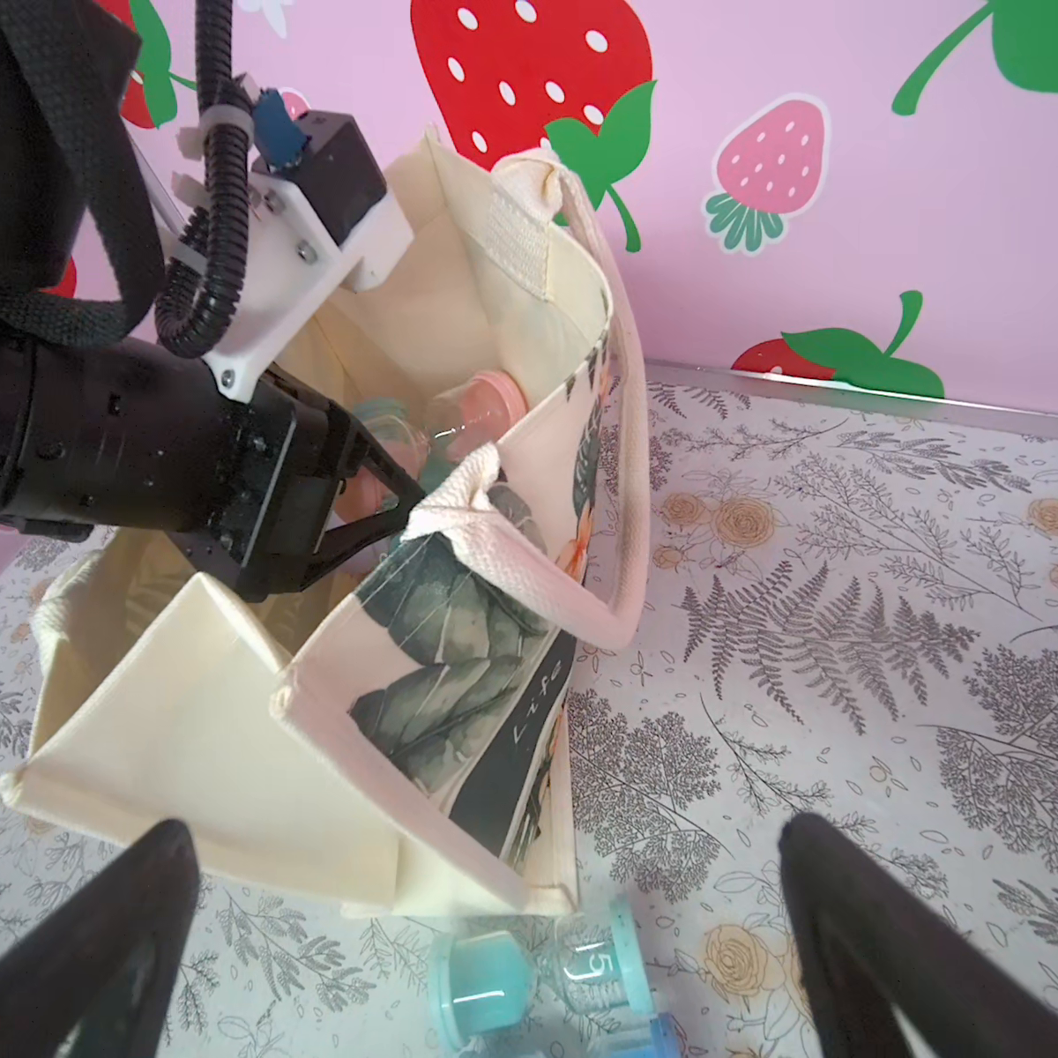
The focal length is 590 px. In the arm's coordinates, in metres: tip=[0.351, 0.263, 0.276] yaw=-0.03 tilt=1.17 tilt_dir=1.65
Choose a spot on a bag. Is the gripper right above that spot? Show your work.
Bag: pixel (345, 729)
Spot straight below the gripper: (607, 982)
Gap right in the image ≈ -0.046 m
Gap up in the image ≈ 0.037 m
Image right, in the arm's axes = (cos(yaw), sin(yaw)) = (cos(-0.03), sin(-0.03)) = (1.000, -0.030)
Image up, in the arm's axes = (-sin(yaw), cos(yaw)) = (0.030, 1.000)
Move = gap right × image right + gap up × image up = -0.046 × (1.000, -0.030) + 0.037 × (0.030, 1.000) = (-0.045, 0.038) m
Target = tip + move = (0.351, 0.263) + (-0.045, 0.038) = (0.306, 0.301) m
Length of the move = √((-0.045)² + 0.038²) = 0.059 m
Lined up (within 0.02 m)? 0.059 ≥ 0.02, so no
